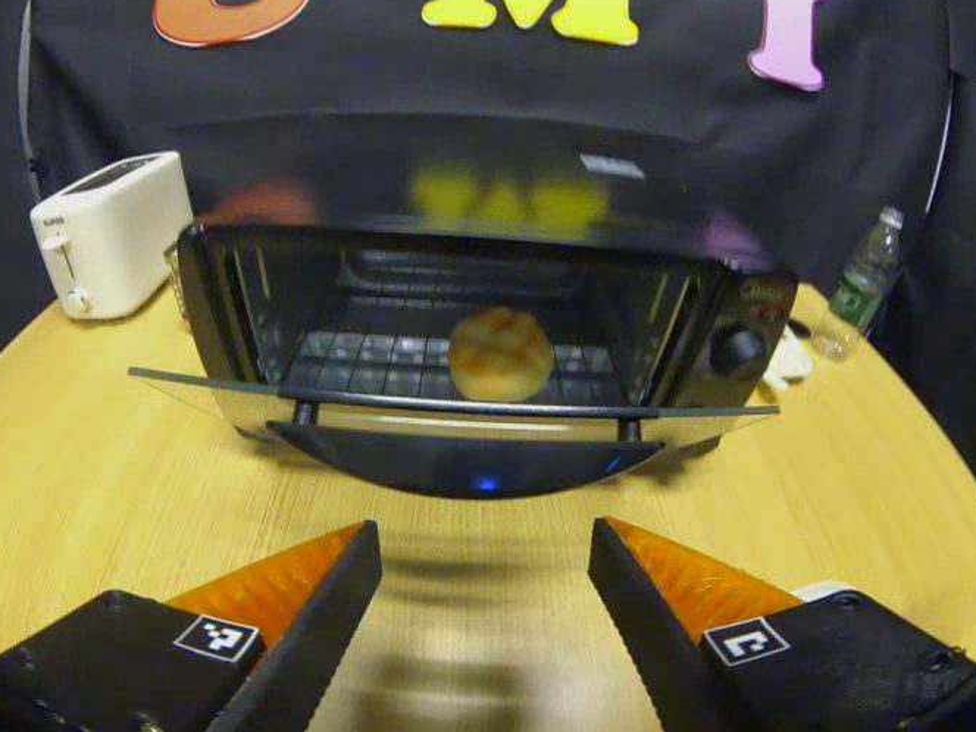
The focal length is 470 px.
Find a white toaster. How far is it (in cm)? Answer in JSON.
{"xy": [108, 224], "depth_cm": 32.6}
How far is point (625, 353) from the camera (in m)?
0.30
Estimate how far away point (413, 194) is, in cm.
22.9
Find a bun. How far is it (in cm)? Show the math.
Location: (499, 341)
Endpoints: (449, 354), (551, 354)
Size in the image = 551 - 449 = 102 px
Actual size ≈ 6.2 cm
Depth = focal length · actual size / size in the image = 470 · 6.2 / 102 = 28.6 cm
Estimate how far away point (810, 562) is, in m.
0.23
